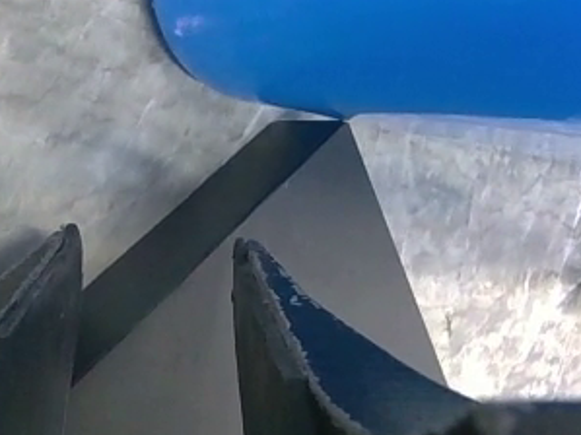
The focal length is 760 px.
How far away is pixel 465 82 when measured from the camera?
118 millimetres

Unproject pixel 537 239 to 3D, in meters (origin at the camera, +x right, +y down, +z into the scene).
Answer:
(0.099, 0.008, 0.326)

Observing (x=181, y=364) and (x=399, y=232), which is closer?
(x=181, y=364)

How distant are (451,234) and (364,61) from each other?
0.158 meters

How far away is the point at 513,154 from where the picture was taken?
30.8cm

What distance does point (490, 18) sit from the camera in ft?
0.350

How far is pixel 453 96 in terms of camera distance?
0.124 m

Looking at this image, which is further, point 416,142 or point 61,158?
point 416,142

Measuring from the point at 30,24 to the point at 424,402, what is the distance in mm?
115

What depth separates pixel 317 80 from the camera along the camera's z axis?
14.4cm

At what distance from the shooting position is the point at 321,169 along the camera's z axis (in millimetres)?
192

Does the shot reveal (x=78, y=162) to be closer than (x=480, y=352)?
Yes

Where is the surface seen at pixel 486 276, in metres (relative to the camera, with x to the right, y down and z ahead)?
(0.072, 0.021, 0.298)

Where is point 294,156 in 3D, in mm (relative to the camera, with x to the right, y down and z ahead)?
(1, -15, 190)

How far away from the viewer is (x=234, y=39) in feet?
0.495

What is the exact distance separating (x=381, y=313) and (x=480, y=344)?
10.4 centimetres

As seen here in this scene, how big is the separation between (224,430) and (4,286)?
2.93 inches

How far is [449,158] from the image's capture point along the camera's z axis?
27.4cm

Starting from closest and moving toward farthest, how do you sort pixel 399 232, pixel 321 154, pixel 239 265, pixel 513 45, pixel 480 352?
1. pixel 513 45
2. pixel 239 265
3. pixel 321 154
4. pixel 399 232
5. pixel 480 352

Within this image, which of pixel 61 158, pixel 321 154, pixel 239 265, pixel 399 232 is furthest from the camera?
pixel 399 232

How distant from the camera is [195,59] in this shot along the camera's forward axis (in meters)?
0.166

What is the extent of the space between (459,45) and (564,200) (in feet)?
0.810

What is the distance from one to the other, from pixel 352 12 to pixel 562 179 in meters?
0.241
